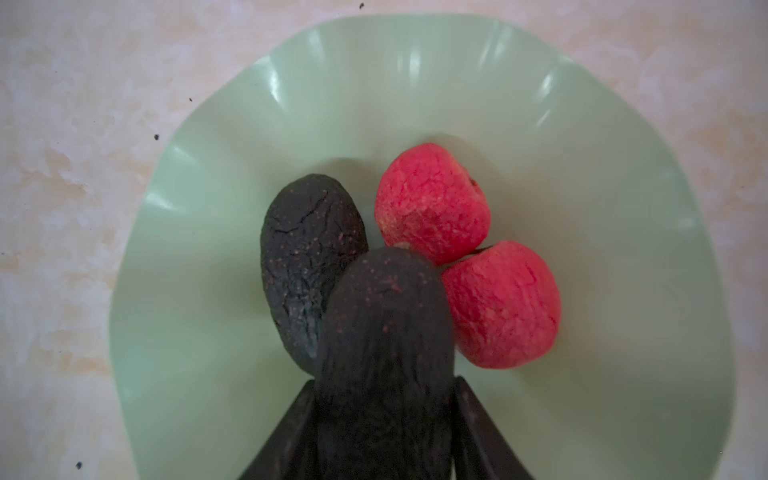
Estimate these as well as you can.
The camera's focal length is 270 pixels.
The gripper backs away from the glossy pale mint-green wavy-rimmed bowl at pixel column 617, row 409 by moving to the left.
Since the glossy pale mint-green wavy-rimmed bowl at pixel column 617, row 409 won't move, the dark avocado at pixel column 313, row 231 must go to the right in the image to meet it.
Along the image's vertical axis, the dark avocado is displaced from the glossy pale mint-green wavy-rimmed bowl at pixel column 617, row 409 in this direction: up.
